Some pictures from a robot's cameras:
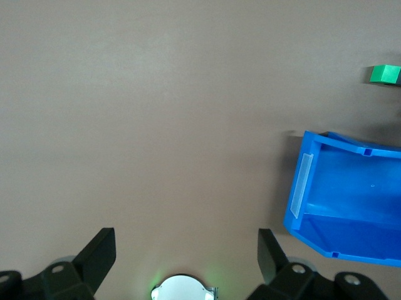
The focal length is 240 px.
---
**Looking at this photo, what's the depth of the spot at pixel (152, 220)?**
67.5 centimetres

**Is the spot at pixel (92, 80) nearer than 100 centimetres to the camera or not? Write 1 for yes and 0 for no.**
1

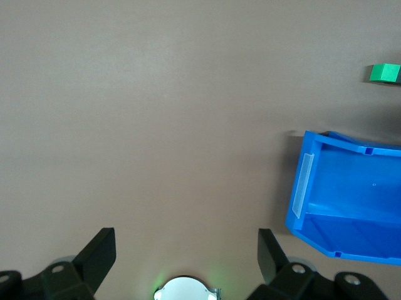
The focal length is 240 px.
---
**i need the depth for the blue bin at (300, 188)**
55.8 centimetres

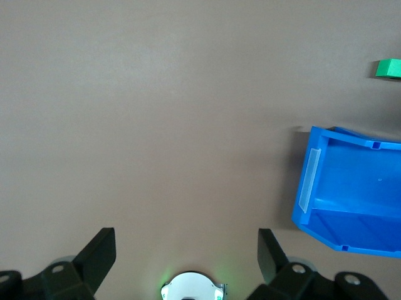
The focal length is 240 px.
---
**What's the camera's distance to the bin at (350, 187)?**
61.9 centimetres

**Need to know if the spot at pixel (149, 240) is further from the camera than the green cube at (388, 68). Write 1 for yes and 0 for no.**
1

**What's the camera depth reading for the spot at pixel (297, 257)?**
68.4 centimetres

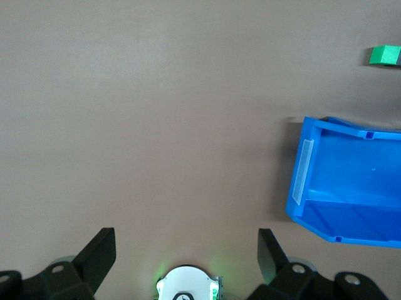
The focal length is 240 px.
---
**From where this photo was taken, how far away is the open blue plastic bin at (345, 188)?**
62.2 centimetres

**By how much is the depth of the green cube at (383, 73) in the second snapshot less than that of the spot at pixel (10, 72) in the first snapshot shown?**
9.1 centimetres

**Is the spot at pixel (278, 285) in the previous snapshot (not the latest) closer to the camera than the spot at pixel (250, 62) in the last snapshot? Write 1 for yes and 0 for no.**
1

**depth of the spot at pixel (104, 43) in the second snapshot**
55.7 centimetres

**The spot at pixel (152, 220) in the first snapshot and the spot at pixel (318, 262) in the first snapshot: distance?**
48.0 centimetres

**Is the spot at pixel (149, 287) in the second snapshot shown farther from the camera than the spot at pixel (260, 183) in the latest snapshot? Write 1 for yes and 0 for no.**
1

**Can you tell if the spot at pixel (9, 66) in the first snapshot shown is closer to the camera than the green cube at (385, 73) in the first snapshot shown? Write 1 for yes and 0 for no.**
0

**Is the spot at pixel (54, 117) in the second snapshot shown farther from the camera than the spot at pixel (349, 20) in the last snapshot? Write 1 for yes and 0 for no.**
1

